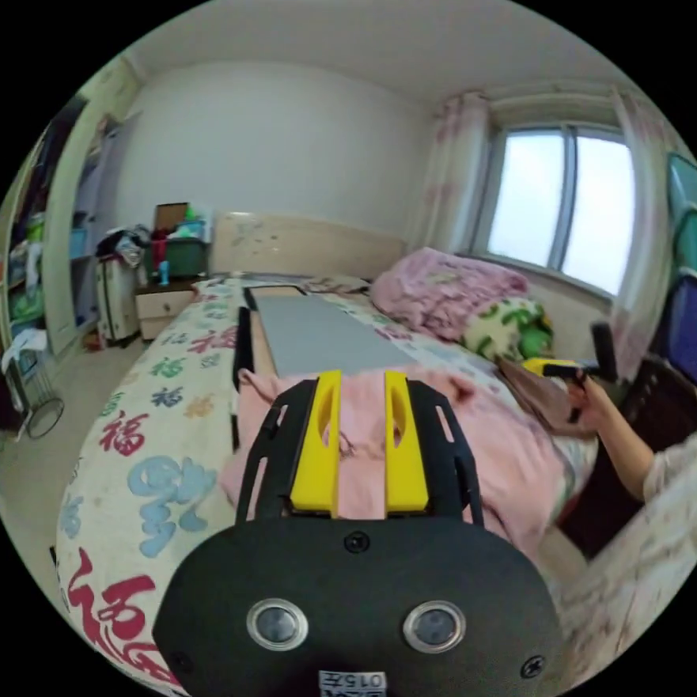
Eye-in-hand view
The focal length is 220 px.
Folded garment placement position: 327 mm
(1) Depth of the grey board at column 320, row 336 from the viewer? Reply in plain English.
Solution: That's 1.11m.
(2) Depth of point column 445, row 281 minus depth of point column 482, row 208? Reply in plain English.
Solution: Roughly -0.66m.
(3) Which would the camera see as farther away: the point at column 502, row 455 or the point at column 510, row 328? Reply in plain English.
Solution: The point at column 510, row 328 is more distant.
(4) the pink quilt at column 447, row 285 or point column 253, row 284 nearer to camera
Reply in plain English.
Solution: The pink quilt at column 447, row 285, by the look of it.
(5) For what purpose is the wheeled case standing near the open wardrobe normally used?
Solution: It is normally used for carrying clothes and belongings when travelling.
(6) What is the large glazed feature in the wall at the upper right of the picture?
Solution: A window
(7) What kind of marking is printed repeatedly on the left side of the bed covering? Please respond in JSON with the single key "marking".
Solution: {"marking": "Chinese characters"}
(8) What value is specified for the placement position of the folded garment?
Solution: The specified placement position is 327 mm.
